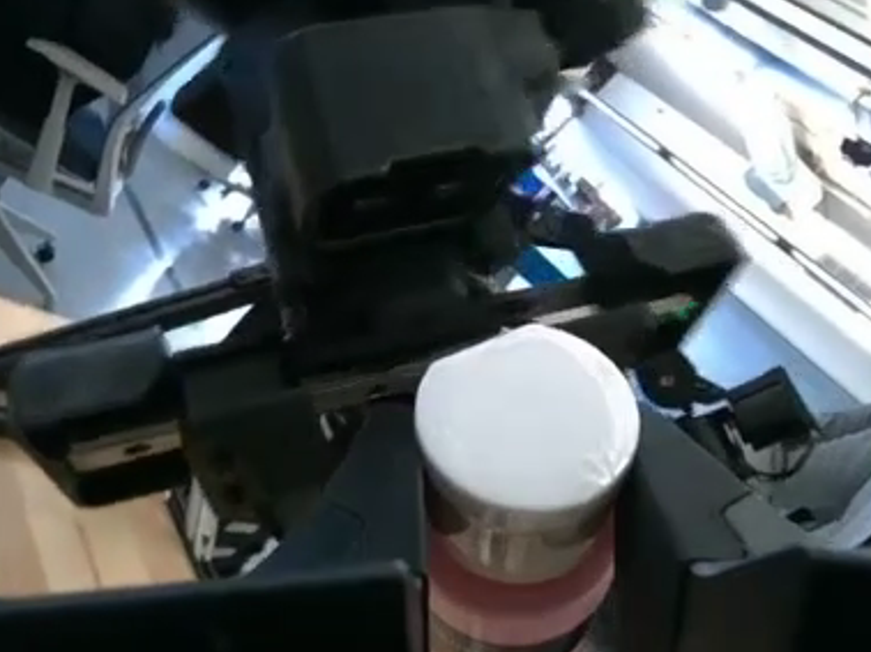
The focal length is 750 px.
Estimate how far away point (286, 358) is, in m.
0.184
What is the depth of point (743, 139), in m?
4.796
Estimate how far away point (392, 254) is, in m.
0.193
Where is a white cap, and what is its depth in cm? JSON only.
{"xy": [526, 402], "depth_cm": 9.3}
